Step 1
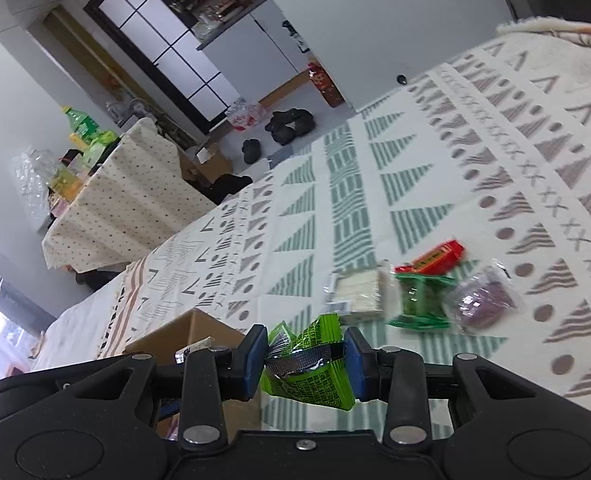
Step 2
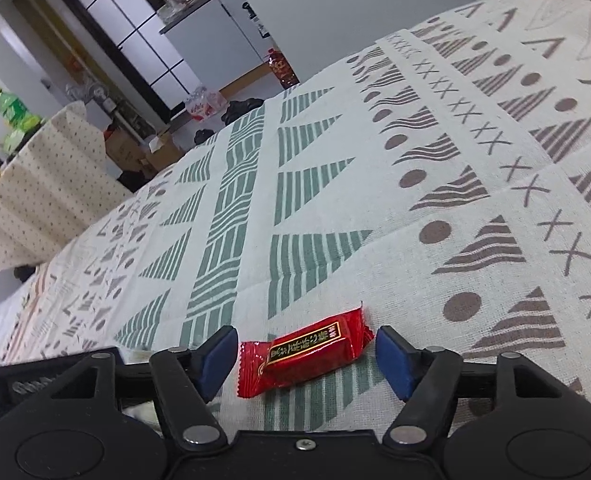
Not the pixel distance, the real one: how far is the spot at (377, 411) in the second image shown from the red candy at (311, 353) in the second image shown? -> Best guess: 3.9 centimeters.
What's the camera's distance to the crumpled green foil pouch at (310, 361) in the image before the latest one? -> Its depth is about 12.4 centimeters.
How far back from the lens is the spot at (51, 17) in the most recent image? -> About 208.4 centimeters.
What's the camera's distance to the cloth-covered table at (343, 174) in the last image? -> Roughly 24.7 centimeters from the viewpoint.
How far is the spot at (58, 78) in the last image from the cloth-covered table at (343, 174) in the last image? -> Looks like 318.7 centimeters.
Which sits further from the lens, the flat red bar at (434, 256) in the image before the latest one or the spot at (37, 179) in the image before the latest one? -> That would be the spot at (37, 179) in the image before the latest one.
